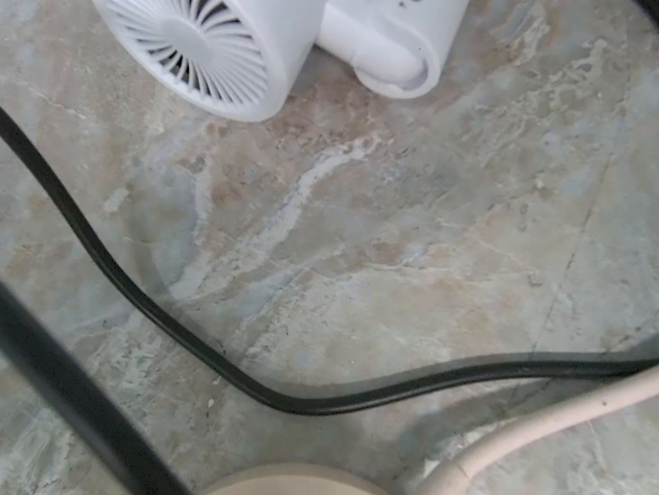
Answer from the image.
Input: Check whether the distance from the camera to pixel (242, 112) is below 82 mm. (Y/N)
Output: N.
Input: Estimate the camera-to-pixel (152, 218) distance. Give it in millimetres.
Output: 165 mm.
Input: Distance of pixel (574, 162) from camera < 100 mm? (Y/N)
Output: N.
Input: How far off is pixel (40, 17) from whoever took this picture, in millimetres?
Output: 183 mm.
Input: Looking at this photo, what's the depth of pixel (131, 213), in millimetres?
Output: 165 mm.
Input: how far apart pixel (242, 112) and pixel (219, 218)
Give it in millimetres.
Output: 33 mm.
